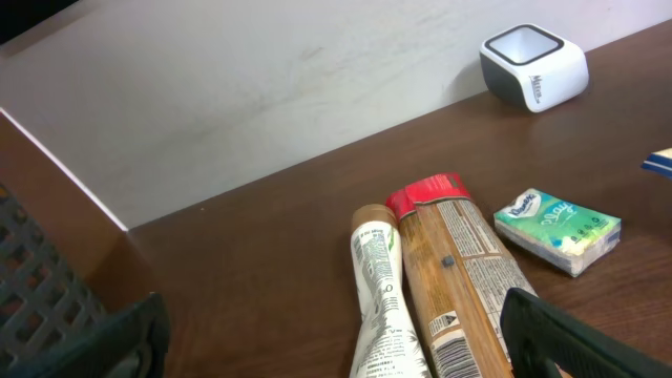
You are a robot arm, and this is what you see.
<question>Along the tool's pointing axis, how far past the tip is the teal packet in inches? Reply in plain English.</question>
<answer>Around 5.7 in to go.</answer>
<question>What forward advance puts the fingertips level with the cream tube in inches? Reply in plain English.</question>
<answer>About 3.1 in along the axis.</answer>
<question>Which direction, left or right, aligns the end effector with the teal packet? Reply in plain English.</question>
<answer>Right, as far as I can tell.</answer>
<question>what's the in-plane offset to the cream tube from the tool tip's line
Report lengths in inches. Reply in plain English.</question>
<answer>Move the gripper 1.3 in to the right and 4.5 in down.</answer>
